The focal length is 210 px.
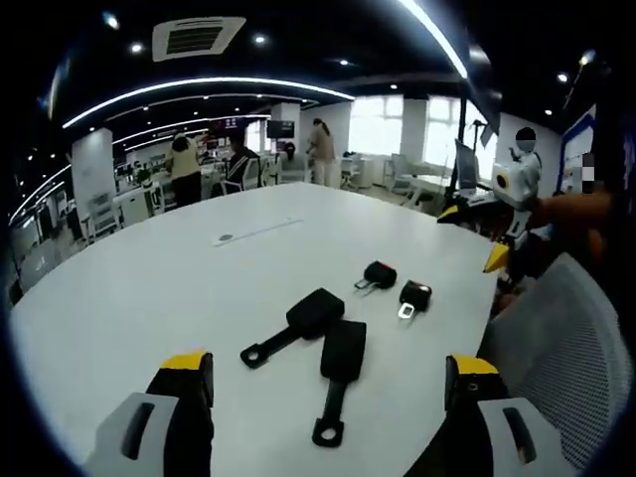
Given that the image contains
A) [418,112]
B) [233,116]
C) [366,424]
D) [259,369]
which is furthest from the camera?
[233,116]

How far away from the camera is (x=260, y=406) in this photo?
17.6cm

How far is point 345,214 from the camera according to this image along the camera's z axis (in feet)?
2.272

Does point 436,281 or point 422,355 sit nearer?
point 422,355

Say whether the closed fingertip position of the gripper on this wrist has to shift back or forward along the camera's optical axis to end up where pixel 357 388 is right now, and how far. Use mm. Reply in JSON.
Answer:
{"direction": "forward", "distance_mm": 87}

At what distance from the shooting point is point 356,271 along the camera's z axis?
0.405 metres

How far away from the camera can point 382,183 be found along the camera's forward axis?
439.6 cm

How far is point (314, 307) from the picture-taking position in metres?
0.280

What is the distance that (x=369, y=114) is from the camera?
436.9 cm

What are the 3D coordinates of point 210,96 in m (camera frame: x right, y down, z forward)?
(-3.043, -4.081, 3.690)

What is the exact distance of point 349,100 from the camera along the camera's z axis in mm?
4565

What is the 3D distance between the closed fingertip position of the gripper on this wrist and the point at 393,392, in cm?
14.5

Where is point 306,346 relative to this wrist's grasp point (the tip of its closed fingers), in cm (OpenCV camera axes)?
(-3.1, 6.1, 13.9)

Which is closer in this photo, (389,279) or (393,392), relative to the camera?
(393,392)

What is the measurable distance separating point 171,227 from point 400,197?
3602 mm

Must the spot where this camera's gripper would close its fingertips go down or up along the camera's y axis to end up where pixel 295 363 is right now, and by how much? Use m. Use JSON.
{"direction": "down", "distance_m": 0.075}

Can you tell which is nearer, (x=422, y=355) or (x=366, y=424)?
(x=366, y=424)

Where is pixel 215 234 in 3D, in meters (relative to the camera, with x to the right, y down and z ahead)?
(-0.326, -0.058, 0.549)

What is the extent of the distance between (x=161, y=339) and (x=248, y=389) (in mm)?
171

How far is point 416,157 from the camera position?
3957 millimetres

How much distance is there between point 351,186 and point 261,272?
427.3cm

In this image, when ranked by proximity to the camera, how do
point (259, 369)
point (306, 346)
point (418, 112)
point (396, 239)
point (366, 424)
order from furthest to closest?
1. point (418, 112)
2. point (396, 239)
3. point (306, 346)
4. point (259, 369)
5. point (366, 424)

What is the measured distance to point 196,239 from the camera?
52.0 cm

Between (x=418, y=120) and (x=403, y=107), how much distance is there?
51.3 cm

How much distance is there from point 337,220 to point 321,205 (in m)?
0.161

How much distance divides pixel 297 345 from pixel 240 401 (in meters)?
0.107

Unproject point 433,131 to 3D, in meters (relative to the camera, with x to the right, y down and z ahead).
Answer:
(2.259, -2.604, 3.522)
